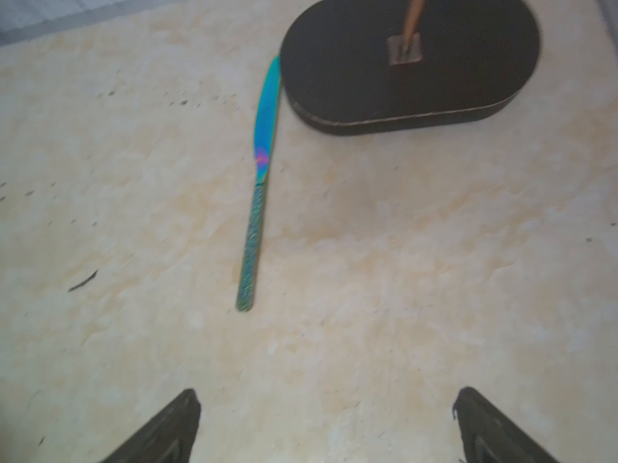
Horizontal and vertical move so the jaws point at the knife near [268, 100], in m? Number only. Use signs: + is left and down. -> [+0.058, -0.093]
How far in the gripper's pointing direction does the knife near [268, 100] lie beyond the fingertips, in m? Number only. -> 0.207
